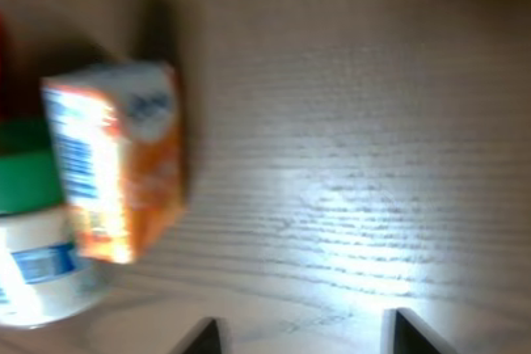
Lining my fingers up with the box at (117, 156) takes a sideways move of 7 cm left.
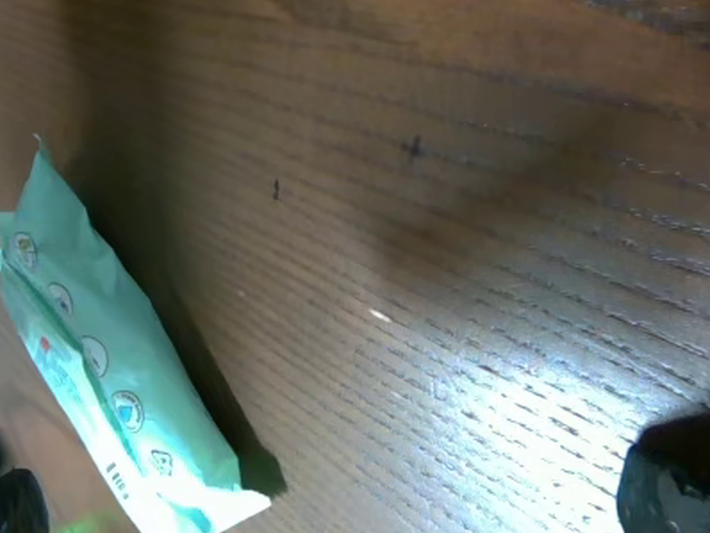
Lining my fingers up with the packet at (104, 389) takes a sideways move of 6 cm left.
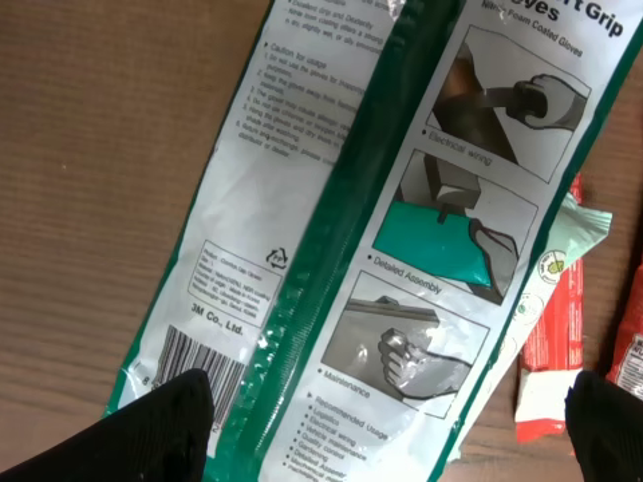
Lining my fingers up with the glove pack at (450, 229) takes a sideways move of 2 cm right.
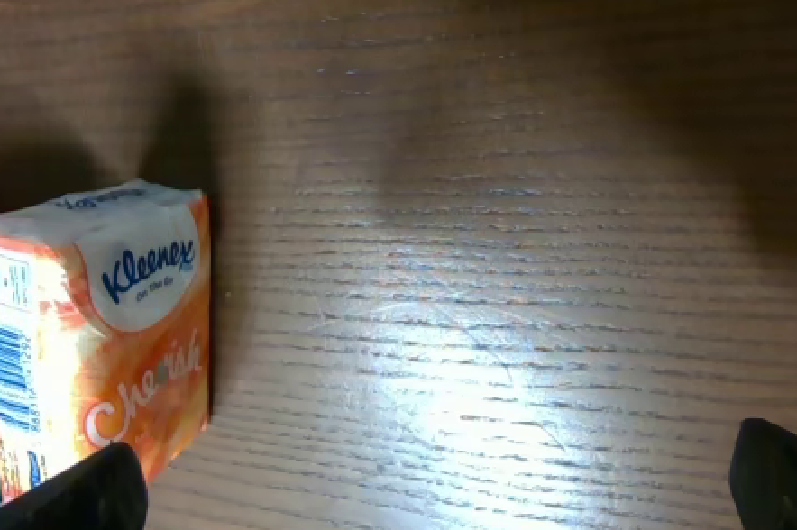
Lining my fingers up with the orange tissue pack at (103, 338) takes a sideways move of 7 cm left.
